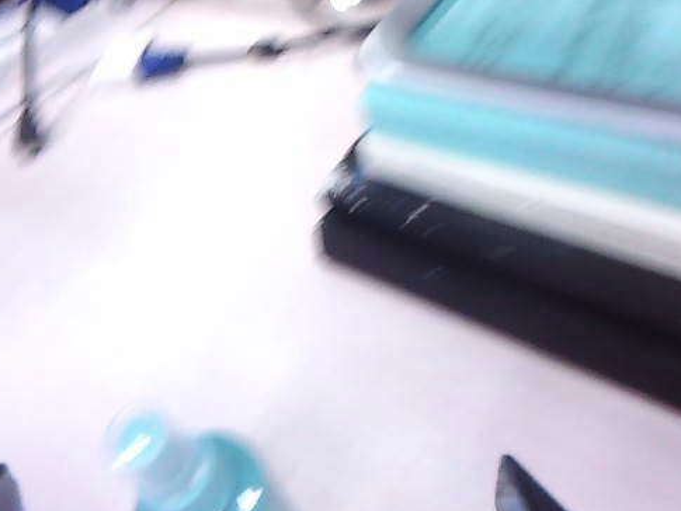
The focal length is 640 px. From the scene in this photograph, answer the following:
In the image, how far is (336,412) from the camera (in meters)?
0.312

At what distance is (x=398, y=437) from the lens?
299 millimetres

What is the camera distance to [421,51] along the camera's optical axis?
320 mm

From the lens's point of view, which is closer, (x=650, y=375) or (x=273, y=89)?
(x=650, y=375)

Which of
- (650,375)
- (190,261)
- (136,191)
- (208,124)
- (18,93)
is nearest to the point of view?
(650,375)

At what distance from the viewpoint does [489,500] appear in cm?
27.5

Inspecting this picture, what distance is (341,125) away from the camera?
45.4 cm

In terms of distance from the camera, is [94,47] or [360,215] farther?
[94,47]

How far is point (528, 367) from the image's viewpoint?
310 mm

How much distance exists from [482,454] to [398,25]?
217mm

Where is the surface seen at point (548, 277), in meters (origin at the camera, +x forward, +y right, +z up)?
(0.289, 0.092, -0.009)

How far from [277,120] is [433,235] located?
20.5 centimetres

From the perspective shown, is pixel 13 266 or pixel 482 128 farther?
pixel 13 266

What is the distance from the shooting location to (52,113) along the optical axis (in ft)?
1.748

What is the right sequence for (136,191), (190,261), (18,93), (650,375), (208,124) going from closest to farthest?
(650,375), (190,261), (136,191), (208,124), (18,93)

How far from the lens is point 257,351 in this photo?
1.121 feet

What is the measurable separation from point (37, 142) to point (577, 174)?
0.411 m

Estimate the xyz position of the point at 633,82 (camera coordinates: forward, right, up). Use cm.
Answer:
(27.8, 12.7, 7.5)

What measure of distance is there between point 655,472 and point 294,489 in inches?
5.95

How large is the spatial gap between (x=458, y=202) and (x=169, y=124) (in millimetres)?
272

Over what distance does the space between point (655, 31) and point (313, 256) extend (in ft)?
0.687

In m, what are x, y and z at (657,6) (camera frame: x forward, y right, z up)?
(0.311, 0.154, 0.121)

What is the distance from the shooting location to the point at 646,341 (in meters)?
0.277
